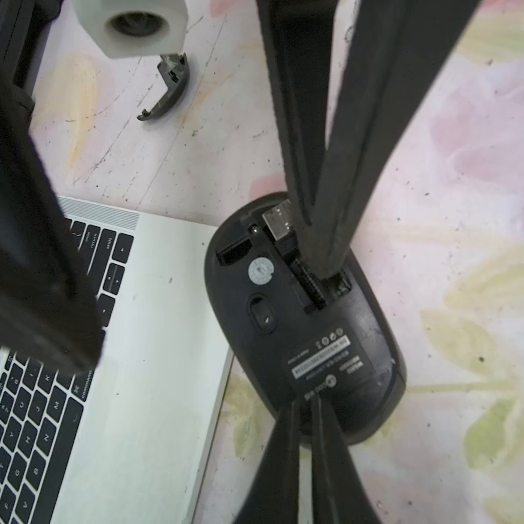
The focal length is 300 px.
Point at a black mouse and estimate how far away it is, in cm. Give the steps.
Pixel: (306, 329)
Opposite edges: (236, 356), (370, 289)
Apparent span = √((370 - 236)² + (356 - 289)²) = 150 px
Physical span ≈ 5.6 cm
Distance from the camera = focal length · physical span / apparent span = 300 · 5.6 / 150 = 11.2 cm
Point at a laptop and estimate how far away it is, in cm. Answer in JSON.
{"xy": [11, 441], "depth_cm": 20.2}
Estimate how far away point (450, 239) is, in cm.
12.2
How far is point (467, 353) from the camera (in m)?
0.11
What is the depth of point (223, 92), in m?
0.20
